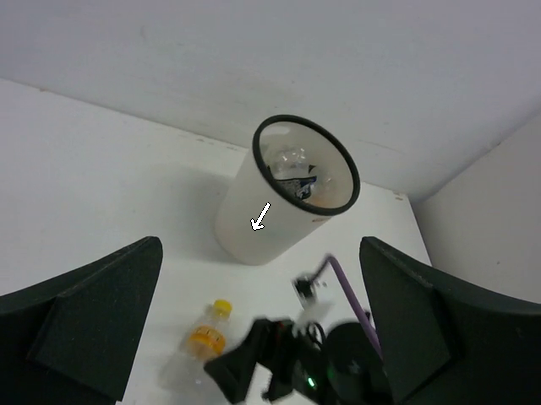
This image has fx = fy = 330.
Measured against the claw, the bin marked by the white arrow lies left.
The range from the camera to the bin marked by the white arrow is fifty-three centimetres.
